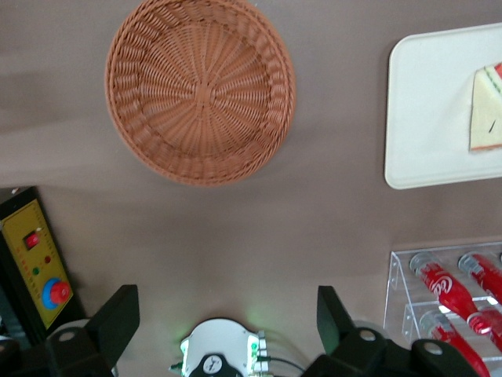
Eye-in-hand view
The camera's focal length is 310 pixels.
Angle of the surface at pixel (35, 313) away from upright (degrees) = 18
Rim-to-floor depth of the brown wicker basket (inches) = 1.8
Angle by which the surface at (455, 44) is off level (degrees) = 0
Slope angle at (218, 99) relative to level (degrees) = 2
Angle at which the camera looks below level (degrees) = 68
